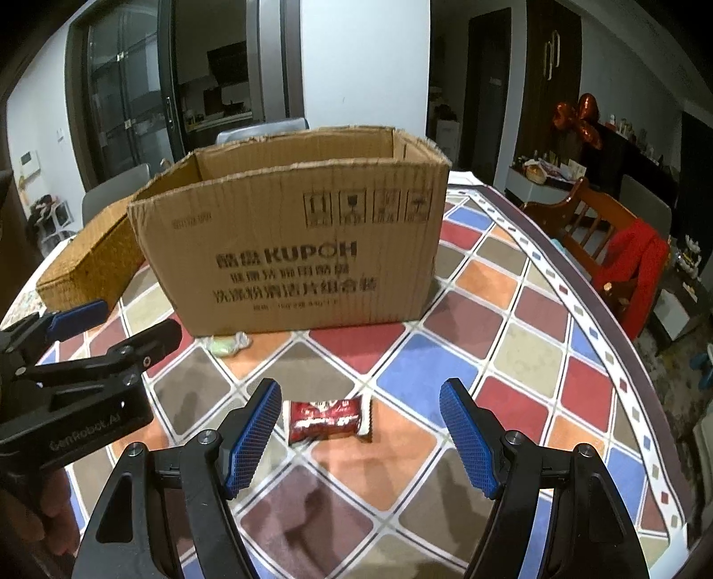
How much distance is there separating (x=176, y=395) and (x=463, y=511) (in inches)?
9.74

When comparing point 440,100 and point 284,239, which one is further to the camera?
point 440,100

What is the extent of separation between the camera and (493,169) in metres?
2.299

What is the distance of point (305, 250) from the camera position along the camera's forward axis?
0.603 ft

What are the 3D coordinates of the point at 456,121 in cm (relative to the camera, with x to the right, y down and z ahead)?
(119.8, -230.3, 270.5)

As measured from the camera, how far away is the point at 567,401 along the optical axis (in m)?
0.185

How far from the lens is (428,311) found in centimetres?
26.6

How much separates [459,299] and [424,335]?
6.7 cm

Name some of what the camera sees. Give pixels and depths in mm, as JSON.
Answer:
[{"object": "dark red snack packet", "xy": [328, 419], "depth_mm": 174}, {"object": "cardboard box", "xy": [294, 250], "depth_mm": 182}]

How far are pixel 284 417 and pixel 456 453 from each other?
0.128m

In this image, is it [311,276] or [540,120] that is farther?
[540,120]

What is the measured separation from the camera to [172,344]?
0.414 feet

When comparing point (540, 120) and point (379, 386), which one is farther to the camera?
point (540, 120)

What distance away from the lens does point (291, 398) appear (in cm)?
20.2

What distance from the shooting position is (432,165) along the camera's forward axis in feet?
0.484

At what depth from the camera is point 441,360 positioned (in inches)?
8.87

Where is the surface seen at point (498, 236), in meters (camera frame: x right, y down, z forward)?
(0.211, -0.107, 0.375)

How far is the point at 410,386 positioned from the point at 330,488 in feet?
0.329
